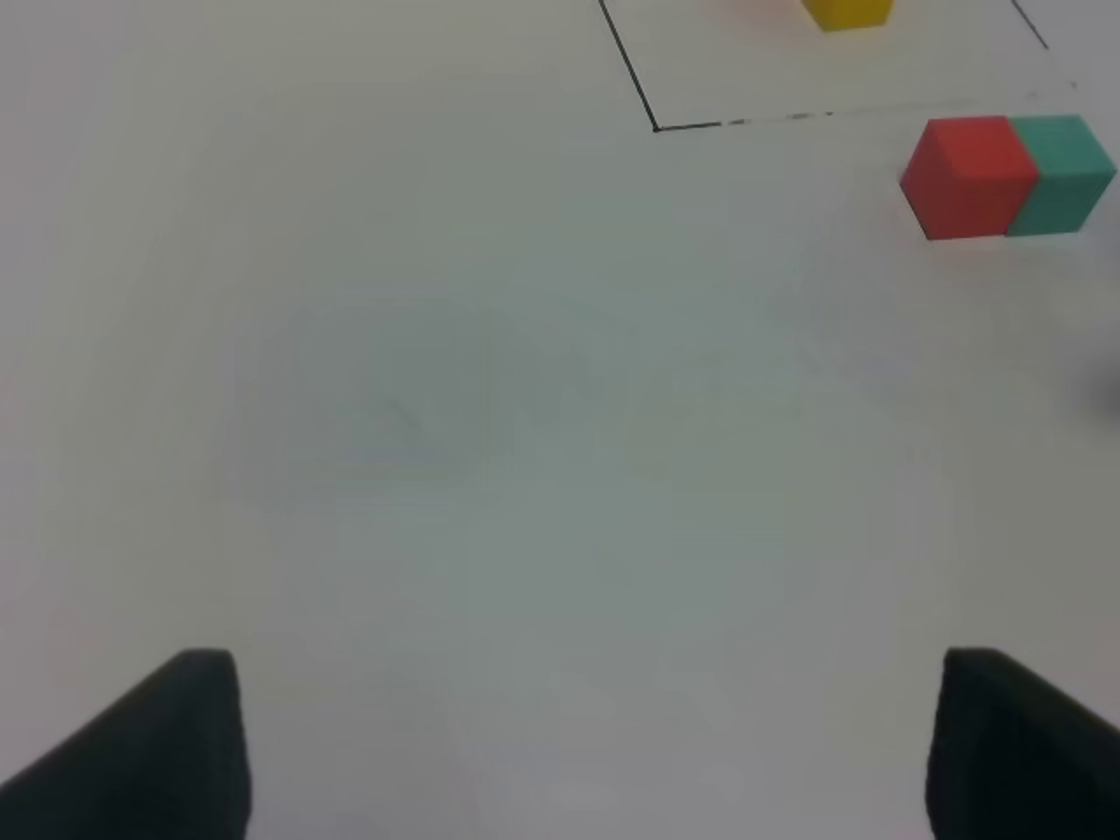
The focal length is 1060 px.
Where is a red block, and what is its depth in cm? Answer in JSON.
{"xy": [970, 179], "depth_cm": 45.4}
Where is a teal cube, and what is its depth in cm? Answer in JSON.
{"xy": [1075, 165], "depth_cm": 46.0}
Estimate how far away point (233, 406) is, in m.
0.403
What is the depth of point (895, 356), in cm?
43.9
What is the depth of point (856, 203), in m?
0.489
